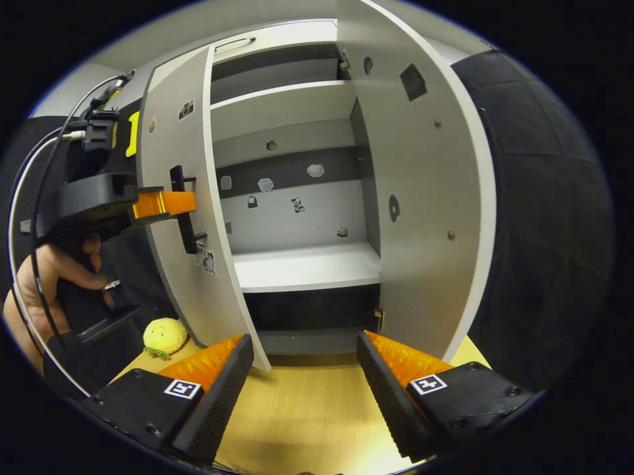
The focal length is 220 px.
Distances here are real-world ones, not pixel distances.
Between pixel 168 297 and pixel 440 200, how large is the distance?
3.833ft

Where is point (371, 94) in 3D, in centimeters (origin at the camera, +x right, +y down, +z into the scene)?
(8.4, -23.4, 23.2)

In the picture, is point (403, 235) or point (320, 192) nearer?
point (403, 235)

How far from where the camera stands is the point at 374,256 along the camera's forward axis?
491 mm

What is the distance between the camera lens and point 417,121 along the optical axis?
0.472ft

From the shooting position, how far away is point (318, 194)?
1.989 feet

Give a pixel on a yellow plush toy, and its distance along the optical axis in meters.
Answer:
(164,335), 0.449 meters

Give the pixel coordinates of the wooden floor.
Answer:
(300, 409)

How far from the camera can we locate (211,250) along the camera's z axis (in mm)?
275

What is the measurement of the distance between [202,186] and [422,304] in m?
0.314

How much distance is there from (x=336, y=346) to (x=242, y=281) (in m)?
0.275

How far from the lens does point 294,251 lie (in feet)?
2.012

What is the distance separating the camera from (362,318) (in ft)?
1.679

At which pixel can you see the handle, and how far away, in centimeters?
[187,236], 25.8 centimeters

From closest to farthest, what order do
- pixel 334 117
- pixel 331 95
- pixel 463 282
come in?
1. pixel 463 282
2. pixel 331 95
3. pixel 334 117

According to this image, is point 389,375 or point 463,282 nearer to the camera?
point 389,375

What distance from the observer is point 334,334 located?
0.471 meters

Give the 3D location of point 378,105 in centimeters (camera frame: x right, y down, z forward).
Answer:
(8.6, -20.1, 22.3)

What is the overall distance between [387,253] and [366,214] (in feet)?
0.927

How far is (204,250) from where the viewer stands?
11.12 inches
